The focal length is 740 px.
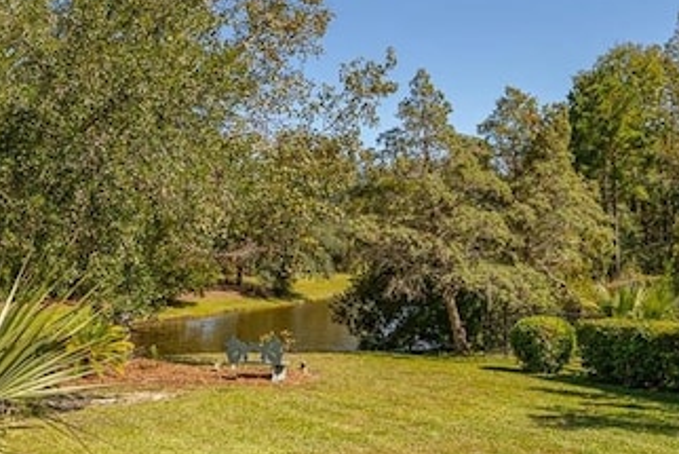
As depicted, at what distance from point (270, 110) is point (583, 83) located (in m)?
29.4

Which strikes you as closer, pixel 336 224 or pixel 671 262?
pixel 336 224

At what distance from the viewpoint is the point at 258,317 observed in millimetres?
35280

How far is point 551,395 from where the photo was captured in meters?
12.3

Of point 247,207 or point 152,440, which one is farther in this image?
point 247,207

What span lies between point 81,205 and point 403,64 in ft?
32.5

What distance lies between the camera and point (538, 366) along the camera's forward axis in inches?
597

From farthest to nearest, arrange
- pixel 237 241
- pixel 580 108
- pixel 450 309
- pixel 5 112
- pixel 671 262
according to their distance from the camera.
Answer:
1. pixel 580 108
2. pixel 671 262
3. pixel 450 309
4. pixel 237 241
5. pixel 5 112

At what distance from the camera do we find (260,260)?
14873 millimetres

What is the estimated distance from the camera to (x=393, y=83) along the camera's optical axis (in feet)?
48.6

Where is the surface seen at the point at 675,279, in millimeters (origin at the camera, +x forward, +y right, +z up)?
(26863, 11758, -1842)

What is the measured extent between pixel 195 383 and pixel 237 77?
16.9ft

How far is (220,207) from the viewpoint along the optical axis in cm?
989

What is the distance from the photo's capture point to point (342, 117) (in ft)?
46.9

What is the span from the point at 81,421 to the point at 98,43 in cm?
464

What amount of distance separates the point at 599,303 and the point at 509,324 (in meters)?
2.21

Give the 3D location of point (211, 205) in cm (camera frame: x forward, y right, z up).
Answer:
(935, -164, 27)

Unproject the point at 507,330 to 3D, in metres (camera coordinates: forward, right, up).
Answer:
(19.22, 4.23, -2.63)

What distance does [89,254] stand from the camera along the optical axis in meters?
7.75

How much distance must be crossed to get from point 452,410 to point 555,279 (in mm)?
8460

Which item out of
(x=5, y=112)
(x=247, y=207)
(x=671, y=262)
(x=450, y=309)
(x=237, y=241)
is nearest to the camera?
(x=5, y=112)

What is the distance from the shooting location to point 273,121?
42.6ft
